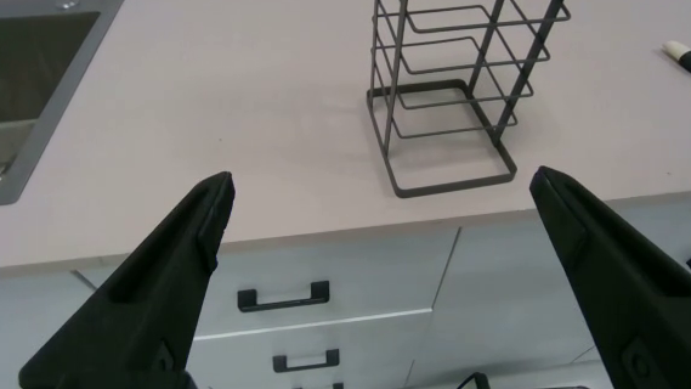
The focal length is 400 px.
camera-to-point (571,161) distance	39.1 centimeters.
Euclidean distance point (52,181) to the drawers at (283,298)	26.1 centimeters.
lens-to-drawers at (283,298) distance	46.6 centimeters.
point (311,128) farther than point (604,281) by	34.5 centimeters.
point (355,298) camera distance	48.5 centimeters.
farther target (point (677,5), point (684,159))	Point (677,5).
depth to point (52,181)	40.1 centimeters.
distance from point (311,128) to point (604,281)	36.9 centimeters.
